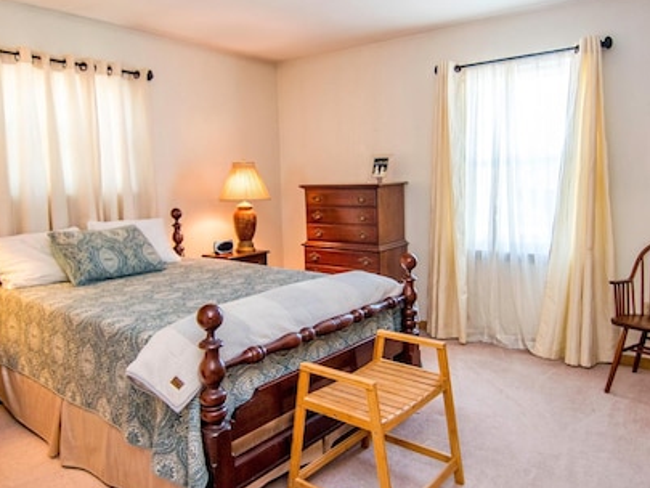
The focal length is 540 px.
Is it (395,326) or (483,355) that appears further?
(483,355)

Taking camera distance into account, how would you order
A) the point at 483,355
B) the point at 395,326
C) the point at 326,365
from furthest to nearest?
the point at 483,355 > the point at 395,326 > the point at 326,365

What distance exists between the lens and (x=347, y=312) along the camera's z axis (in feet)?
8.25

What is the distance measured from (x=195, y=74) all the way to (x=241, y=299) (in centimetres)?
272

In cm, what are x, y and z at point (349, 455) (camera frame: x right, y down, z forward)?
(11, 101, 253)

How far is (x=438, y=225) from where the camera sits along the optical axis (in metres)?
4.22

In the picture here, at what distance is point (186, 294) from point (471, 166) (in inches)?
96.2

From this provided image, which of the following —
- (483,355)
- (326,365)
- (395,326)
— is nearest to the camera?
(326,365)

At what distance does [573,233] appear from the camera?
362cm

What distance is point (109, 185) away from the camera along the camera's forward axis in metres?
3.84

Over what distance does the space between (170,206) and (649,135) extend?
11.3 feet

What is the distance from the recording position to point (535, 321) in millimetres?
3946

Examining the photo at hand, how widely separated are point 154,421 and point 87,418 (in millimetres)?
586

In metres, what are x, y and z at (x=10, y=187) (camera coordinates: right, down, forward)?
(-1.95, -0.35, 3.32)

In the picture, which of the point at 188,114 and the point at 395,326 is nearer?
the point at 395,326

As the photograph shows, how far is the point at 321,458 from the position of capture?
2.23 metres

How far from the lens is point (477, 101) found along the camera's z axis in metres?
4.03

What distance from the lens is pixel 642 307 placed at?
3.40 metres

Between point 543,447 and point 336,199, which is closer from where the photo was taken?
point 543,447

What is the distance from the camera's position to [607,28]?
11.5 ft

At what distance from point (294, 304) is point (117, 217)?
6.96 ft

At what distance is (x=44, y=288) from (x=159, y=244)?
3.00 ft

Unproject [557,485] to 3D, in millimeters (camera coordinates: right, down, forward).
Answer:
(986, 1025, 2256)
